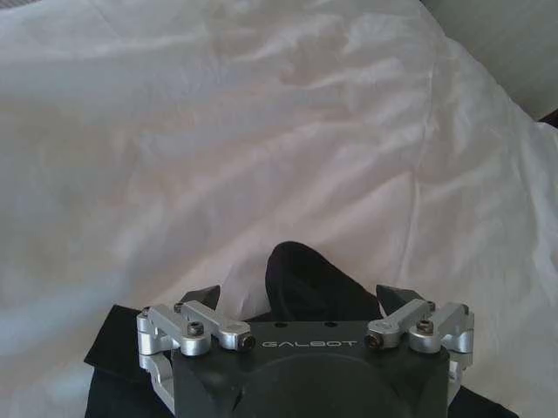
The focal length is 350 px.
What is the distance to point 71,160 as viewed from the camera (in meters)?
0.250

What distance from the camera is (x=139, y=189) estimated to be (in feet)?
0.922

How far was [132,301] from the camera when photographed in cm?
23.8

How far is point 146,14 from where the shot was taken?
1.175ft

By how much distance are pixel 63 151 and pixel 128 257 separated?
9.0 cm

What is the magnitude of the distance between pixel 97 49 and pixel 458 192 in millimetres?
565

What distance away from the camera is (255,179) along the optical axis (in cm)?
36.2

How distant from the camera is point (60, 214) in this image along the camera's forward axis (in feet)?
0.761

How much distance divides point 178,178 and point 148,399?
178mm

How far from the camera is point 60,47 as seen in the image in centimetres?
28.0

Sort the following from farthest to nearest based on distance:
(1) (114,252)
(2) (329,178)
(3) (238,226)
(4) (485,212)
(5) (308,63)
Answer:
(4) (485,212)
(5) (308,63)
(2) (329,178)
(3) (238,226)
(1) (114,252)

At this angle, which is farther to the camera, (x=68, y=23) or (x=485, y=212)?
(x=485, y=212)

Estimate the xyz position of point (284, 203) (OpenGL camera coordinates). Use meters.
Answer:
(0.005, 0.010, -0.369)

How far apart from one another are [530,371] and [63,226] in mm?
577

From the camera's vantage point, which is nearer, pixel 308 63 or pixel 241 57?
pixel 241 57

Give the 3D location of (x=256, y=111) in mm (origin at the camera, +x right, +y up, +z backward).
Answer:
(-27, 120, -409)

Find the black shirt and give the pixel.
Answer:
[306, 280]

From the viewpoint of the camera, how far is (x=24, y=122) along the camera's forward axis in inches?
9.32
